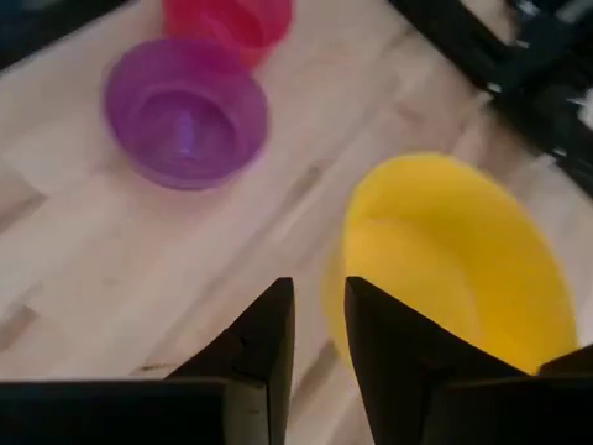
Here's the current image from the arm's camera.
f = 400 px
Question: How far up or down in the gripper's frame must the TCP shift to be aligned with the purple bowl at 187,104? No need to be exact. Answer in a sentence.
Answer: Shift 3 cm up.

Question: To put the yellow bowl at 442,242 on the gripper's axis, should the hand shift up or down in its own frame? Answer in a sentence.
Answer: It's down in the gripper's frame.

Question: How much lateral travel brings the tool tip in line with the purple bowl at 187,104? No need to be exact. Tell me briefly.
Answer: Looks like 10 cm left.

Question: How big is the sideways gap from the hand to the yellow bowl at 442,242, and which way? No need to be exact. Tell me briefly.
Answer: 8 cm right, roughly.

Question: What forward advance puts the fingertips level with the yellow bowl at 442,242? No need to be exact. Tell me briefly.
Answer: Approximately 11 cm.

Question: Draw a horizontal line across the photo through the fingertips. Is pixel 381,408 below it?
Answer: Yes.

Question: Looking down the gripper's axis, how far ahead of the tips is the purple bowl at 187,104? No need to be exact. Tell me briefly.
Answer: 26 cm more.

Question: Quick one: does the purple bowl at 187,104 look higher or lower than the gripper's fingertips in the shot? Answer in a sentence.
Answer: In the shot, the purple bowl at 187,104 appears higher than the gripper's fingertips.

